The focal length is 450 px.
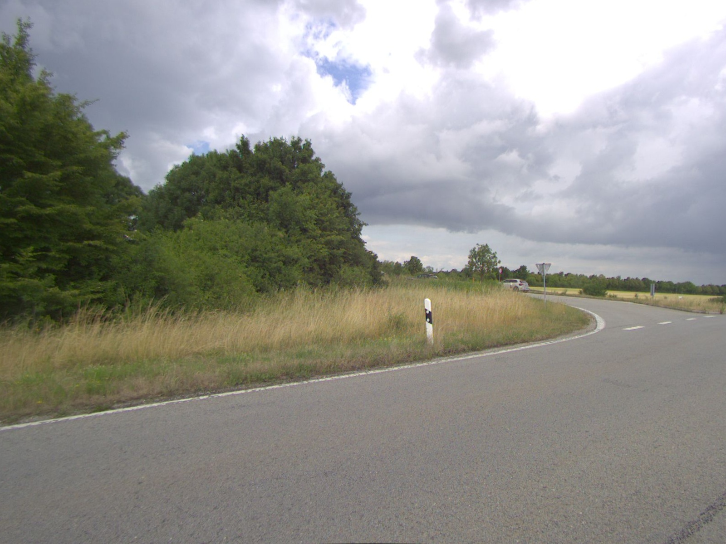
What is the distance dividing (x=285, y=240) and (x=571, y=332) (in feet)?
50.3

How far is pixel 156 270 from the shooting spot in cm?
1201

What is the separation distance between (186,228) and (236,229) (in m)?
2.40

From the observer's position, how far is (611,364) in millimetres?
7555

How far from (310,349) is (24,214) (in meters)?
8.66

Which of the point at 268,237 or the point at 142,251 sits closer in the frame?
the point at 142,251

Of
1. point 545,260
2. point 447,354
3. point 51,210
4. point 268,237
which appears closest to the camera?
point 447,354

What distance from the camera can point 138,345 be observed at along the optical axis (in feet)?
24.0

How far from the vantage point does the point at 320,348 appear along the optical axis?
8.34m

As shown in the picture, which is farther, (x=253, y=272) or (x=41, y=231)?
(x=253, y=272)

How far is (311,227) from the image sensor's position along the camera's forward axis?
24870 millimetres

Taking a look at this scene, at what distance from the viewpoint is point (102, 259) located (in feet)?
38.9

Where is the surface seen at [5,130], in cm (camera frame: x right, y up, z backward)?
(-742, 283, -951)

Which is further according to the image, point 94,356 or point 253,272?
point 253,272

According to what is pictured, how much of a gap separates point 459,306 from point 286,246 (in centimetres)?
943

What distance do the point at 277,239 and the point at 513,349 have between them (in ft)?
49.9

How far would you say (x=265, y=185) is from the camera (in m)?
27.2

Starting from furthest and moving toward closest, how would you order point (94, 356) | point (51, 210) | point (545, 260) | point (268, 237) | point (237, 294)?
point (545, 260), point (268, 237), point (237, 294), point (51, 210), point (94, 356)

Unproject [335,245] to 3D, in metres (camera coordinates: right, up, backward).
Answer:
(-1.65, 1.51, -26.85)

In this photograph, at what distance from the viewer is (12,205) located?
9902mm

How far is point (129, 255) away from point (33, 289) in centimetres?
226

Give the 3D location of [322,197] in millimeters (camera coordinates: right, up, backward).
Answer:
(-2368, 4212, -26575)

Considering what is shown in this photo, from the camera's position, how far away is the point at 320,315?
1208cm
